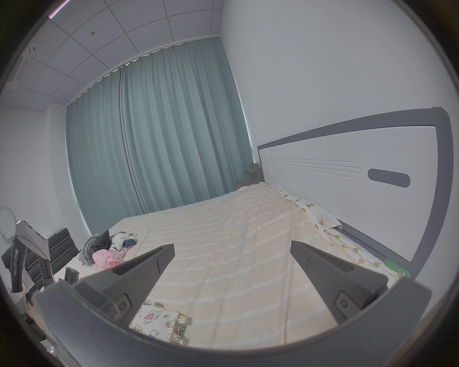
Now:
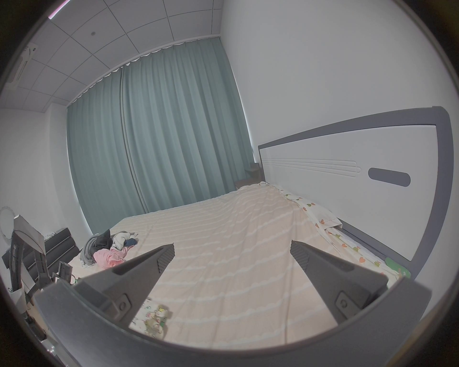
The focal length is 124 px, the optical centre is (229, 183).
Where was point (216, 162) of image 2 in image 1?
[215, 163]
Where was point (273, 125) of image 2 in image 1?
[272, 126]
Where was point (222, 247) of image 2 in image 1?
[222, 248]
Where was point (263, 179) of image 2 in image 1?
[262, 180]
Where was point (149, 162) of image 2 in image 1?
[149, 163]
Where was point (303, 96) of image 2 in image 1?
[303, 96]
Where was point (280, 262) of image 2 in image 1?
[279, 263]
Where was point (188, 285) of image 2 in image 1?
[188, 286]
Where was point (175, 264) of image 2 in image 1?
[174, 264]
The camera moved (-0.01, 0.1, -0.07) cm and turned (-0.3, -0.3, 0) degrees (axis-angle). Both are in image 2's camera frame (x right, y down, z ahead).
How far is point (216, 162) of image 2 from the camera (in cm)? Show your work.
Same point in image 1: (215, 163)
Lens distortion: small
Corrected for the turn = (215, 163) rotated by (0.3, 0.3, 0) degrees = (216, 162)
Parallax in x = 216 - 216 = 0 px, too small to triangulate
Depth by eye ~ 166.3 cm
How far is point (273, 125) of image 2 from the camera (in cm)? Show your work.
Same point in image 1: (272, 126)
Lens distortion: too large to triangulate
Depth by eye ~ 93.3 cm
